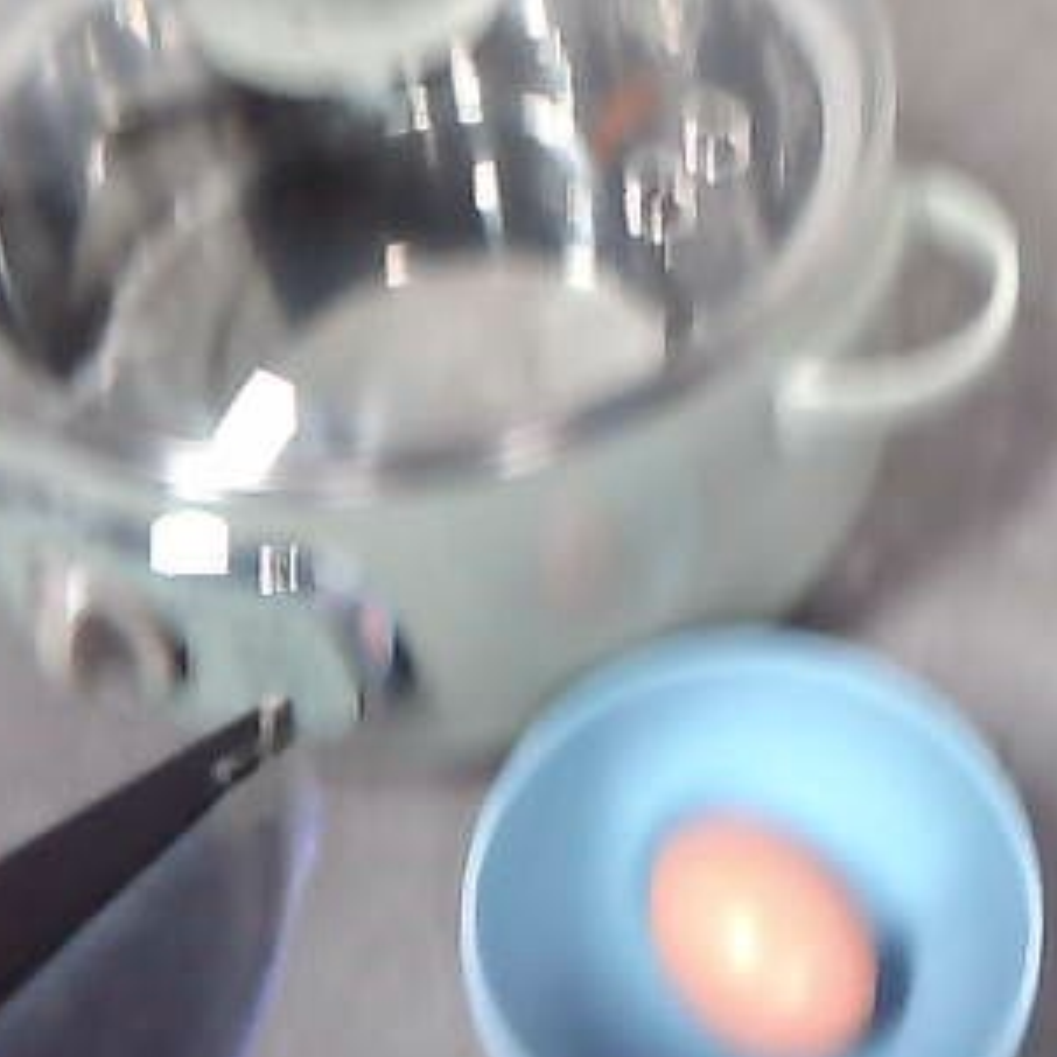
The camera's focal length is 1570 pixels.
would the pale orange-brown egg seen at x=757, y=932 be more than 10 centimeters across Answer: nope
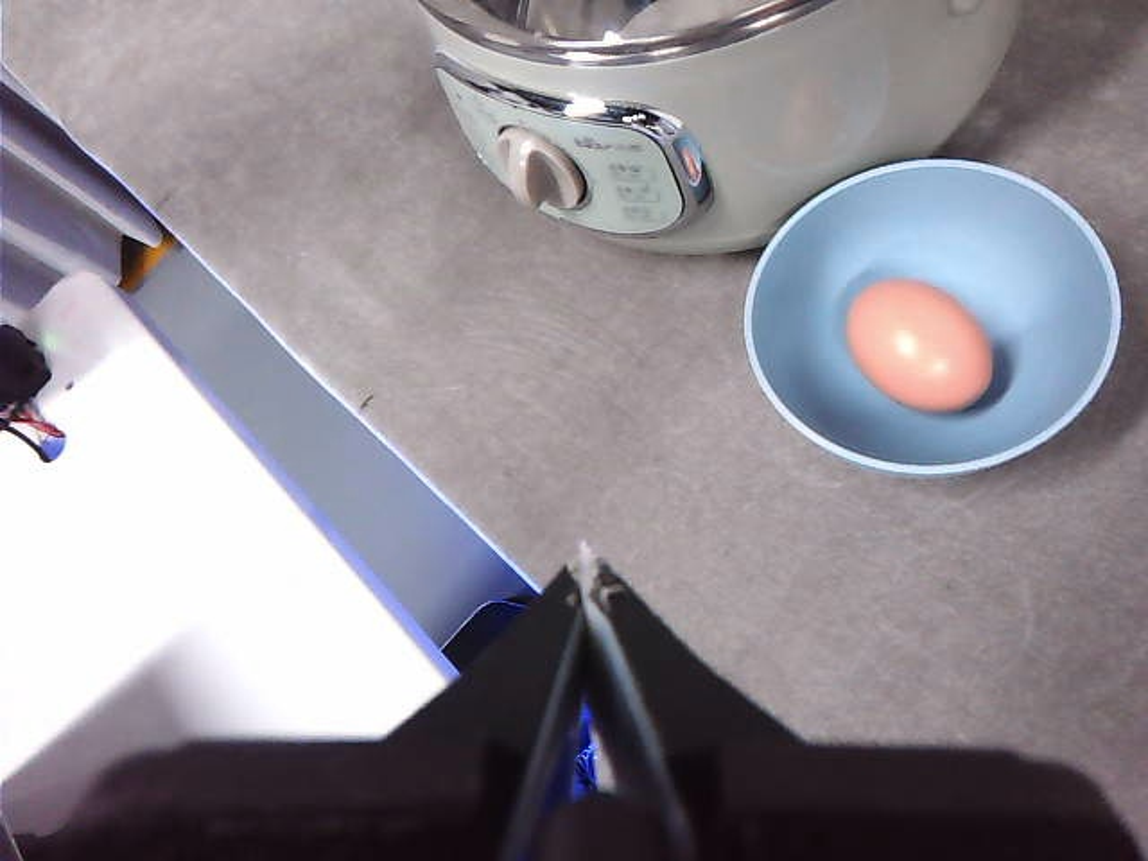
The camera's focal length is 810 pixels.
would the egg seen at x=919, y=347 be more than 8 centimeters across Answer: nope
